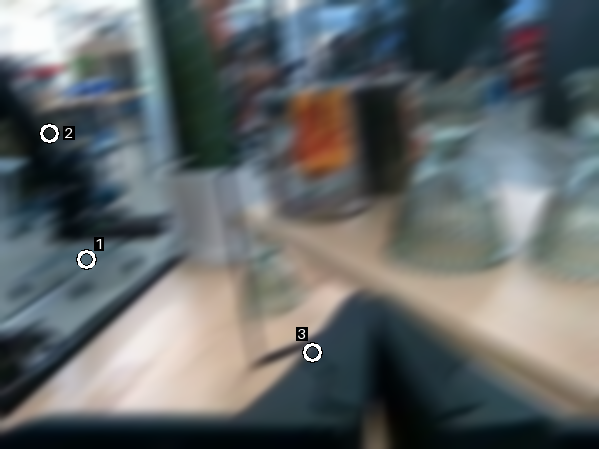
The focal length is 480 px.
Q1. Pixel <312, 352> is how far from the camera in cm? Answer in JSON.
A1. {"result_cm": 7.6}

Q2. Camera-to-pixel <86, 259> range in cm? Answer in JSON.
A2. {"result_cm": 308.1}

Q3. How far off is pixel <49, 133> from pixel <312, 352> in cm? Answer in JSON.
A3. {"result_cm": 84.1}

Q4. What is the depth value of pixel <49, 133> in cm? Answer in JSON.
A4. {"result_cm": 79.7}

